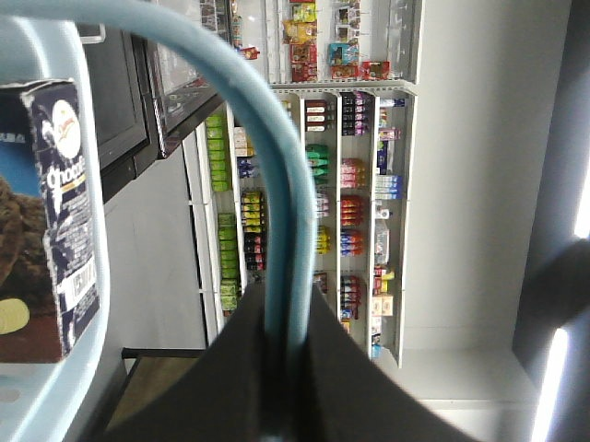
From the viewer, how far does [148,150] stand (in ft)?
2.49

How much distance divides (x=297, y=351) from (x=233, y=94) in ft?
0.17

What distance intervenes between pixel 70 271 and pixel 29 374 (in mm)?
67

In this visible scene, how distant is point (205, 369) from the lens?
0.08 meters

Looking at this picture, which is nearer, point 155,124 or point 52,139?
point 52,139

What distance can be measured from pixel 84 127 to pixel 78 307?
96mm

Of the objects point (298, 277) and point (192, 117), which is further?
point (192, 117)

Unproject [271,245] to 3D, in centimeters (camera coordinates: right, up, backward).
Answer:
(-0.3, -0.9, -9.5)

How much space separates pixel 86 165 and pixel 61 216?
3.4cm

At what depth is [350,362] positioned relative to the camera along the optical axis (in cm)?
7.9

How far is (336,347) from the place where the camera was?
0.276 feet

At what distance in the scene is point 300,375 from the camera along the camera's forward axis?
0.300 ft

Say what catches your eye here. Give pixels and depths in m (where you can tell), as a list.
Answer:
- hoop handle (277, 175)
- basket (99, 275)
- cookies (41, 212): 0.213 m

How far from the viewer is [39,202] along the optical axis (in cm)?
21.2

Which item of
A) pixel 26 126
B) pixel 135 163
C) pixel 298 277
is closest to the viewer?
pixel 298 277

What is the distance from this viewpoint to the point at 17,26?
0.23 meters

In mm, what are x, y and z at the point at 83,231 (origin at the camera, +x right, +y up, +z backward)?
(-110, -17, -251)

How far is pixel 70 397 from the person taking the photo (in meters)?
0.24
